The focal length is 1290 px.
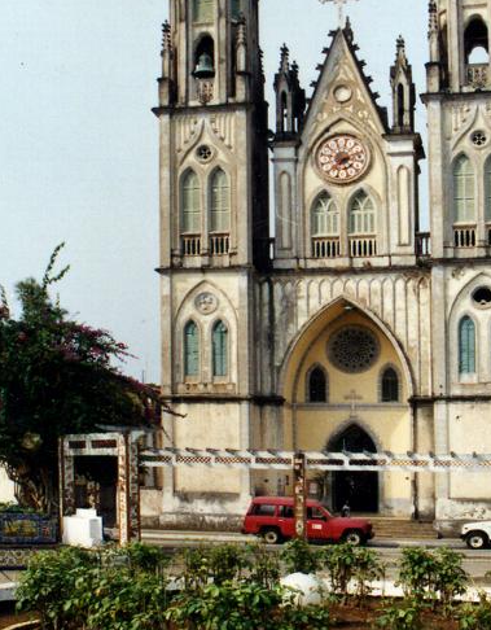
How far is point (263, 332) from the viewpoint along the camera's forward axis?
44.1 m

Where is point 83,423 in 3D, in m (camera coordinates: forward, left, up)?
(28.78, 3.59, -2.39)

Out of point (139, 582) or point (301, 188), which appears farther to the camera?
point (301, 188)

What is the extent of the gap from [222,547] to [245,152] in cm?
3065

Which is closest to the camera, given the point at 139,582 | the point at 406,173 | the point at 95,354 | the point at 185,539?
the point at 139,582

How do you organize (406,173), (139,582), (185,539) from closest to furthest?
(139,582), (185,539), (406,173)

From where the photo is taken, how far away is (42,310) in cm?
2928

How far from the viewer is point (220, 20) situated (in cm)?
4513

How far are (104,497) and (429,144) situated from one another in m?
16.6

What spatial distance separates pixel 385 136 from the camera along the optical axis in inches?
1742

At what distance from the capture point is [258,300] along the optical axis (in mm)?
44219

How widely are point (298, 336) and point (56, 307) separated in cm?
1552

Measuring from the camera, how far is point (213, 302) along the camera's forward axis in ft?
144

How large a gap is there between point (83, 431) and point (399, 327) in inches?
664

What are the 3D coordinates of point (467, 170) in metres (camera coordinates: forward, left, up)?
(42.27, -7.31, 4.76)

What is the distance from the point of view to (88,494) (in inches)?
1281

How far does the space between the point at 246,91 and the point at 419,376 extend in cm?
1141

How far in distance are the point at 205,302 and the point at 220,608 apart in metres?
34.7

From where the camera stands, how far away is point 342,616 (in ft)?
44.6

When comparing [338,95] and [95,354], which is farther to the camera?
[338,95]

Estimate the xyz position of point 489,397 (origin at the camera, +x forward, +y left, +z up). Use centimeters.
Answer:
(4118, -776, -262)

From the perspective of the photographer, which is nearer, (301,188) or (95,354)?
(95,354)

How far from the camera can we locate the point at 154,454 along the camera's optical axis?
34.3 m
